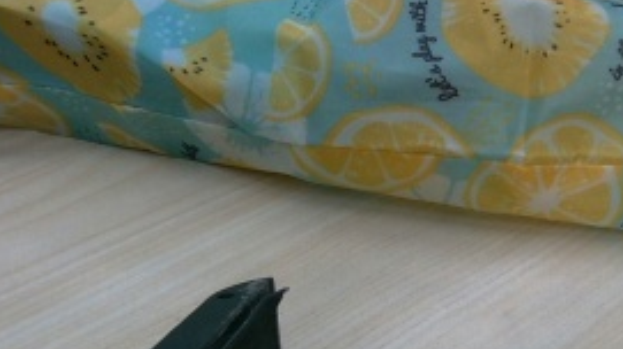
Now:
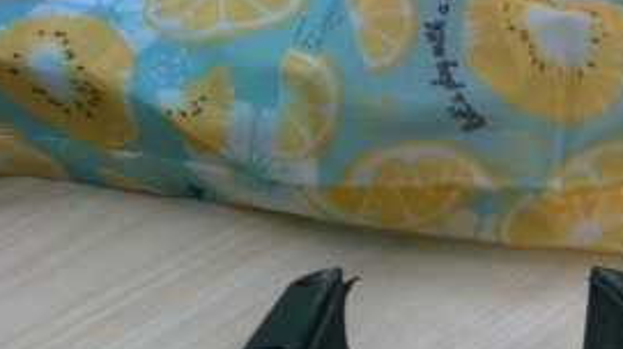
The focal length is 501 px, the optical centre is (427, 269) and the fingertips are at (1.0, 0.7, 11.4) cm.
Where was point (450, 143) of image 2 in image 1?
[426, 111]
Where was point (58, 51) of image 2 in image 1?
[71, 7]
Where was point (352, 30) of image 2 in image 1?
[344, 5]
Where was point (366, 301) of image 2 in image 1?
[343, 257]
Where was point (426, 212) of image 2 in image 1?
[402, 175]
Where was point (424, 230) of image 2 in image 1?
[400, 193]
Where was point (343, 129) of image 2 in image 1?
[331, 93]
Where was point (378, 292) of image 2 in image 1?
[354, 249]
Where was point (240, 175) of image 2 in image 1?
[233, 133]
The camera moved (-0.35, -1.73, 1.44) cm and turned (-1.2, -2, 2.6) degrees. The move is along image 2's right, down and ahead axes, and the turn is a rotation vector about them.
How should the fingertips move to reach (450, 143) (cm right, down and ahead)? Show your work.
In image 1: (426, 111)
Lens distortion: small
Corrected for the turn = (426, 111) rotated by (1.2, 2, -2.6) degrees = (436, 99)
Shift in y = 99 - 143 = -44 px
Pixels from centre = 99 - 269 = -170 px
Depth = (focal length × move down - pixels from centre × move ahead) / shift = (501 × (-1.73) - (-170) × 1.44) / (-44) = (-866.73 - (-244.8)) / (-44) = -621.93 / (-44) = 14.1 cm
Right of the camera = (x - centre x) × depth / focal length = (450 - 427) × 14.1 / 501 = 0.6 cm
Down from the camera = (y - centre y) × depth / focal length = (143 - 269) × 14.1 / 501 = -3.5 cm
From the fingertips = (right, down, depth) - fingertips = (0.6, -3.5, 14.1) - (1.0, 0.7, 11.4) = (-0.4, -4.2, 2.7) cm
Would the fingertips close on that exact spot? no
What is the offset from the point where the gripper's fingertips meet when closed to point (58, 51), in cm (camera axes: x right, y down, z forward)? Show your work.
In image 1: (71, 7)
Lens distortion: small
Corrected for the turn = (71, 7) rotated by (1.2, 2, -2.6) degrees = (82, 16)
Shift in y = 16 - 51 = -35 px
Pixels from centre = 16 - 269 = -253 px
Depth = (focal length × move down - pixels from centre × move ahead) / shift = (501 × (-1.73) - (-253) × 1.44) / (-35) = (-866.73 - (-364.32)) / (-35) = -502.41 / (-35) = 14.4 cm
Right of the camera = (x - centre x) × depth / focal length = (58 - 427) × 14.4 / 501 = -10.6 cm
Down from the camera = (y - centre y) × depth / focal length = (51 - 269) × 14.4 / 501 = -6.3 cm
From the fingertips = (right, down, depth) - fingertips = (-10.6, -6.3, 14.4) - (1.0, 0.7, 11.4) = (-11.6, -7.0, 3.0) cm
Would the fingertips close on that exact spot? no
